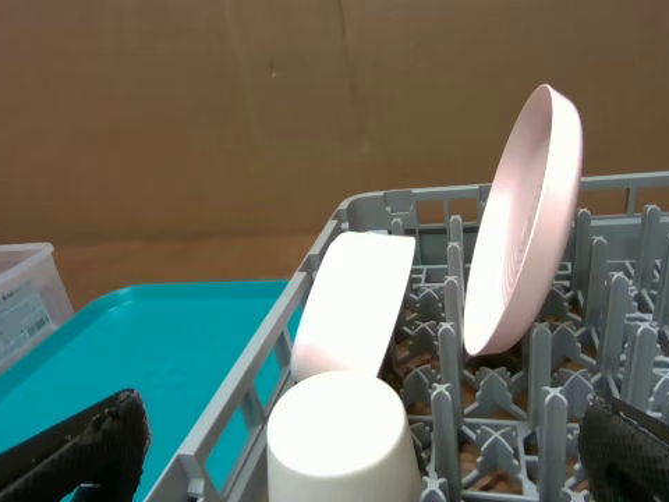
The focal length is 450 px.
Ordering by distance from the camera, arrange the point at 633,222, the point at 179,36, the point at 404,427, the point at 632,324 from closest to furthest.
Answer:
1. the point at 404,427
2. the point at 632,324
3. the point at 633,222
4. the point at 179,36

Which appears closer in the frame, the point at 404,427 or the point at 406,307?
the point at 404,427

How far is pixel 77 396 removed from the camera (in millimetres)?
419

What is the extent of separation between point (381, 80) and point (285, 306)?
0.364 meters

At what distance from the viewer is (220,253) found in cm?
67.8

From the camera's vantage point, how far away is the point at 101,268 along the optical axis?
0.700 metres

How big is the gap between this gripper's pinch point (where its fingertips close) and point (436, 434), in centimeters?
15.8

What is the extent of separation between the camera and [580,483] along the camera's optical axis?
0.794ft

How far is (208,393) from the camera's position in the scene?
0.390 meters

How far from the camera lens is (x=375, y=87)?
0.557m

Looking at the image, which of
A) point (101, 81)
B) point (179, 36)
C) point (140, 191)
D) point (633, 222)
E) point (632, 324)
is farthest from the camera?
point (140, 191)

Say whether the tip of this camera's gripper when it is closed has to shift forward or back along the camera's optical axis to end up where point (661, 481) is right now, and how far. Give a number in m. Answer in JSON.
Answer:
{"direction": "back", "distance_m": 0.027}

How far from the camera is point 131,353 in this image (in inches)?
18.37

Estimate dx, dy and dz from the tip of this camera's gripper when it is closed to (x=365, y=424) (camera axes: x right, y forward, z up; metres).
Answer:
(0.007, 0.082, -0.034)

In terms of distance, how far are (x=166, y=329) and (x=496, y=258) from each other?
350 millimetres

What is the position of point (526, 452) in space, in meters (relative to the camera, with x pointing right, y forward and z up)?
(0.116, 0.265, -0.122)

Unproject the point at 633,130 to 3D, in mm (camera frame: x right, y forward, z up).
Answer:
(348, 500, 140)

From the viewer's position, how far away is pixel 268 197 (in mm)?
676

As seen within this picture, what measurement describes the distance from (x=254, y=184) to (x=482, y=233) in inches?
15.22

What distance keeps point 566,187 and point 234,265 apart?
483 millimetres

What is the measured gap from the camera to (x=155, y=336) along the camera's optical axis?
489mm

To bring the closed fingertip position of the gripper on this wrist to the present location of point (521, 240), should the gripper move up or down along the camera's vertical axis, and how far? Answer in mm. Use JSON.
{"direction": "up", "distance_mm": 42}

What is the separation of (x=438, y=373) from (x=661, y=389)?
148 mm

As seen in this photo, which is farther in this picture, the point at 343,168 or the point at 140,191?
the point at 140,191

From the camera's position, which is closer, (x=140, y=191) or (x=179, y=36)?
(x=179, y=36)

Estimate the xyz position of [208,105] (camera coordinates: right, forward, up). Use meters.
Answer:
(-0.172, 0.631, 0.201)

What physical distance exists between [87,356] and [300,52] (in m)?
0.422
